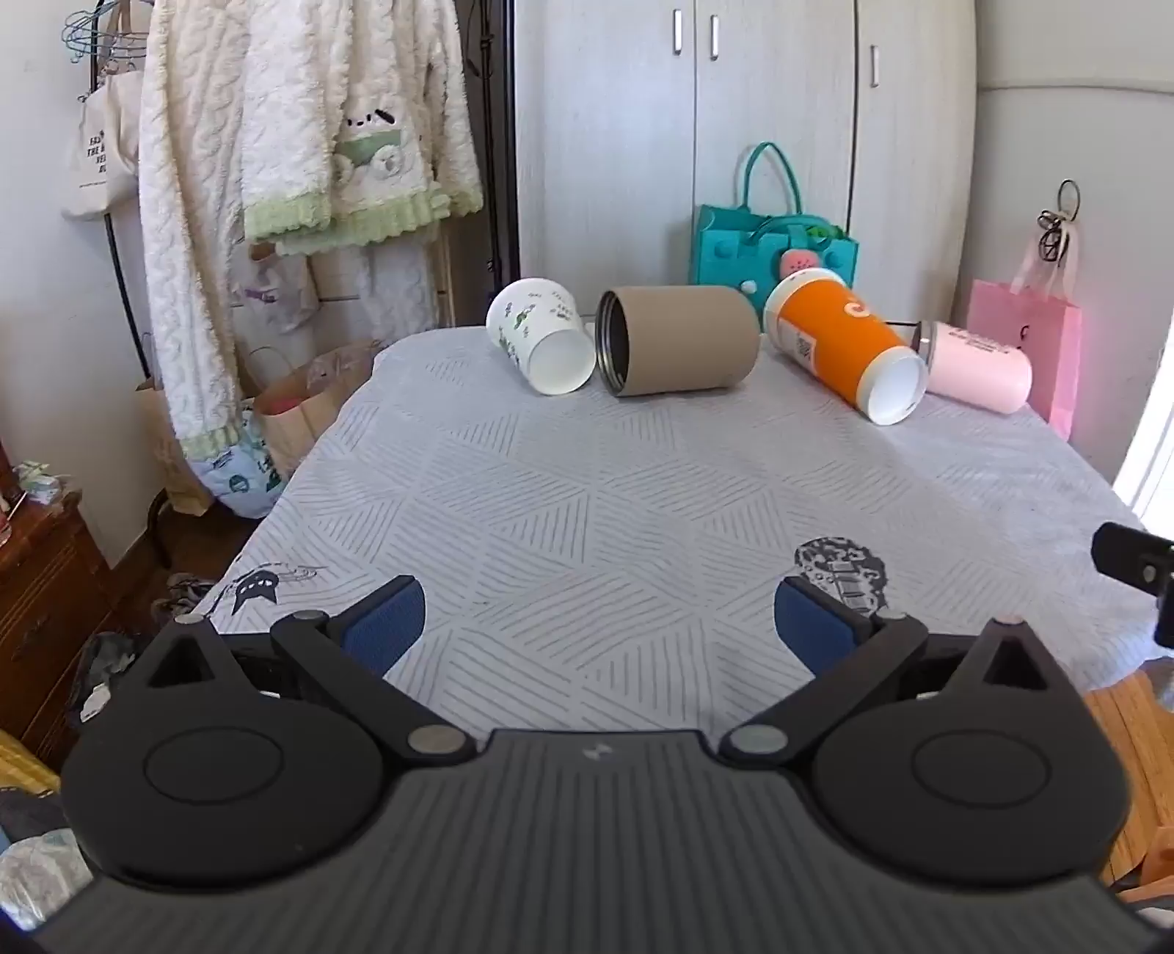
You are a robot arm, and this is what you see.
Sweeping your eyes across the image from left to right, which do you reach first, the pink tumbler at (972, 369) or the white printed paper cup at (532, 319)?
the white printed paper cup
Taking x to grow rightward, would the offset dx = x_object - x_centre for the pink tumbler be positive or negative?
positive
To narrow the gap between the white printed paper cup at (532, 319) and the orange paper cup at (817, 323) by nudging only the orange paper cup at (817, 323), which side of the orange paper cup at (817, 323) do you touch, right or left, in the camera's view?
right
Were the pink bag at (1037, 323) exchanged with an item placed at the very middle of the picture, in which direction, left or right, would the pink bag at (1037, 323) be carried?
left
